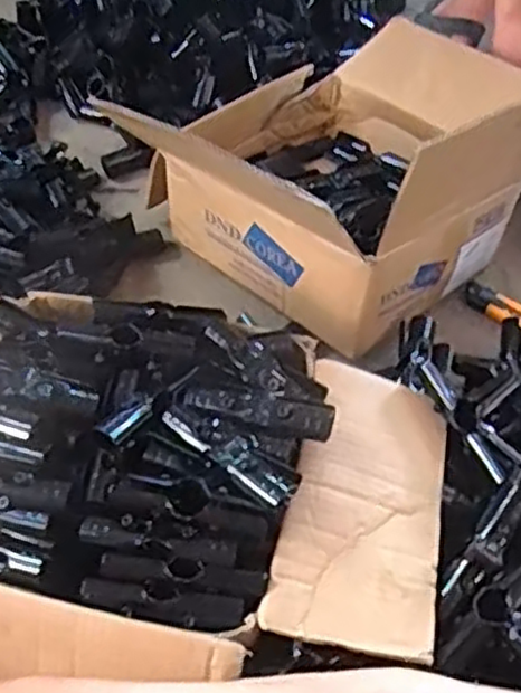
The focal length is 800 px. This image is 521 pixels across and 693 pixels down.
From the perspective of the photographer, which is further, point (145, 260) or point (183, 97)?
point (183, 97)

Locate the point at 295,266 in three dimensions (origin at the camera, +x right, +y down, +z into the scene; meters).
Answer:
(0.038, -0.087, 0.875)

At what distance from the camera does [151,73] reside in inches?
45.66

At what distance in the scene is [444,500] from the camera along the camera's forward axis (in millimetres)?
749

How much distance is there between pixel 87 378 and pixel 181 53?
622 millimetres

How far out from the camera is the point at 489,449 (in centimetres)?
76.1

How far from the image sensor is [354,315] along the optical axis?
85.3 cm

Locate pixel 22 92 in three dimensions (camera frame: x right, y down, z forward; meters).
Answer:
(-0.356, -0.381, 1.188)

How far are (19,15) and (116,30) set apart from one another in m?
0.202

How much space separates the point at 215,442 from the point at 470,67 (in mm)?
686

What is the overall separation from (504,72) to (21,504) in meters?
0.832

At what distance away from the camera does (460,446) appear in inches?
29.89

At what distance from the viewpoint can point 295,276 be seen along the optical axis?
2.887ft

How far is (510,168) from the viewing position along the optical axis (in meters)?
0.884

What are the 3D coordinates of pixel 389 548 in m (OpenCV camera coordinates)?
(0.110, 0.172, 0.687)

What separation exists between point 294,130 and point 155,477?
599mm

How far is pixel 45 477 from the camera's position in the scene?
2.166 feet

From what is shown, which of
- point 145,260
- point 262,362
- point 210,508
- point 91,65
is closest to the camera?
point 210,508

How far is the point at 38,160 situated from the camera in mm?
1054

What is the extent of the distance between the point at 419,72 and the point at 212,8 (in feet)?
1.014

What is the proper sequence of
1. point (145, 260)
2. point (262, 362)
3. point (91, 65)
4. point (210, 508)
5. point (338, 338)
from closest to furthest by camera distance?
1. point (210, 508)
2. point (262, 362)
3. point (338, 338)
4. point (145, 260)
5. point (91, 65)

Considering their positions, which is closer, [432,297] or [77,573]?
[77,573]

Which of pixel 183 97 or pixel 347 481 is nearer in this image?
pixel 347 481
